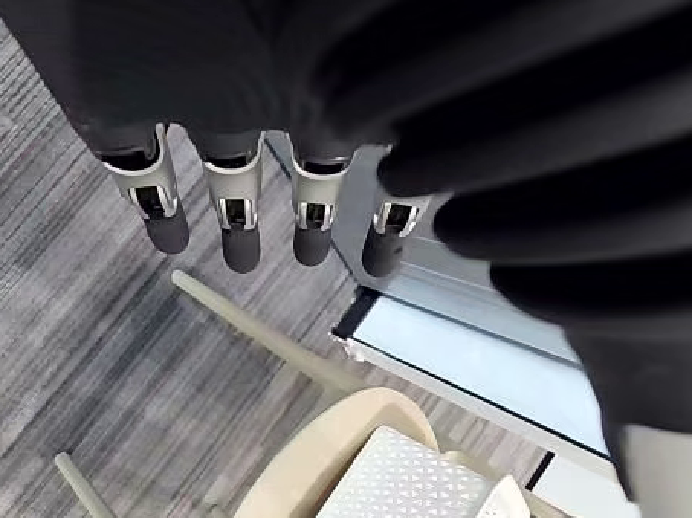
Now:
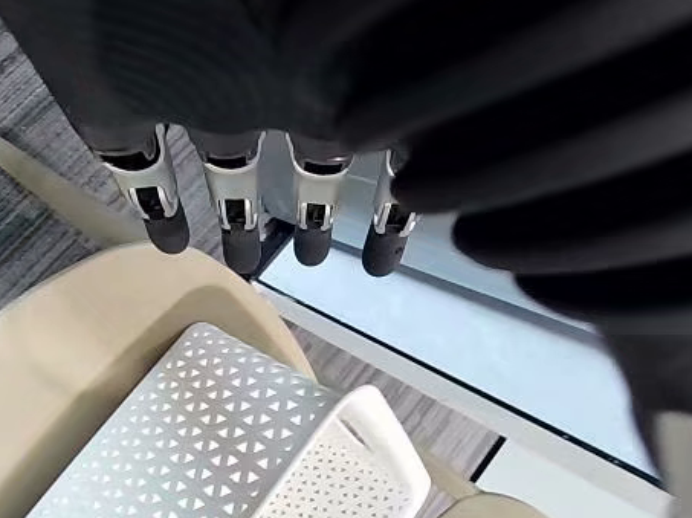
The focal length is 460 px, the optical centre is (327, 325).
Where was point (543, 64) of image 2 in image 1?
on the gripper
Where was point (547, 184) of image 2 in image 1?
on the gripper
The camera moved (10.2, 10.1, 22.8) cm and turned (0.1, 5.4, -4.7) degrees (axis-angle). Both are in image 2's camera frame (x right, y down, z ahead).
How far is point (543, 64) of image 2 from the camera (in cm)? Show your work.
Same point in image 1: it moves with the camera, so can't triangulate
Estimated depth ≈ 4.2 cm
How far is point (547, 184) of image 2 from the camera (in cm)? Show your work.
Same point in image 1: it moves with the camera, so can't triangulate
Estimated depth ≈ 5.1 cm
